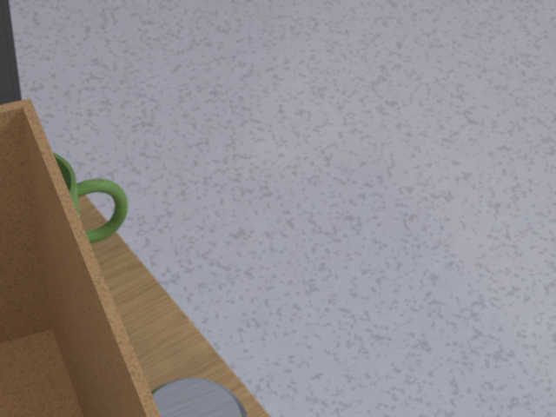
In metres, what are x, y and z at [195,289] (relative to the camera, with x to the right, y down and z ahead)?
(-0.144, 0.141, 2.049)

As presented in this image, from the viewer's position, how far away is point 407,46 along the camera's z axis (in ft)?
8.29

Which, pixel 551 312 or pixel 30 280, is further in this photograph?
pixel 551 312

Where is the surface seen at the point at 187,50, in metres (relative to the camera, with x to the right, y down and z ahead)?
(-0.190, -0.330, 2.471)

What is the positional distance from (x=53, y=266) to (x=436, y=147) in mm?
1651

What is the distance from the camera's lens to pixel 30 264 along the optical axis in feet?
2.59

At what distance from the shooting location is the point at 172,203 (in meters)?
2.18

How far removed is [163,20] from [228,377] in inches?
70.48

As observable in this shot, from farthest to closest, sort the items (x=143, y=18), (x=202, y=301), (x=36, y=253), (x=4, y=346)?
(x=143, y=18)
(x=202, y=301)
(x=4, y=346)
(x=36, y=253)

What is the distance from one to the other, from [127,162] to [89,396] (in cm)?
152.8

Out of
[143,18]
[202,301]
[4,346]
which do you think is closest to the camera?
[4,346]

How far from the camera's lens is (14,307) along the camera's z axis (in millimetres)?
813

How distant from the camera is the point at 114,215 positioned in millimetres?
873

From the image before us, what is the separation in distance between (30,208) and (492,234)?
5.029 ft

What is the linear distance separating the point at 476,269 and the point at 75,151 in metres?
0.79

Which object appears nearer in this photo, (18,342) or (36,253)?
(36,253)

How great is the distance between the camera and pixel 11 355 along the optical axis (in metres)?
0.83

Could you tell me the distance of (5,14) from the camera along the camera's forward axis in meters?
0.94

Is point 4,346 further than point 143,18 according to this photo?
No

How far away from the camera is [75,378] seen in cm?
79.1

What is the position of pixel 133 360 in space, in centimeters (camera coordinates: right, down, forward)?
(-7.0, 7.4, 57.4)

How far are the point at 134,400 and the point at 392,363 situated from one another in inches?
56.26

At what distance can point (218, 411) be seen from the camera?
26.45 inches
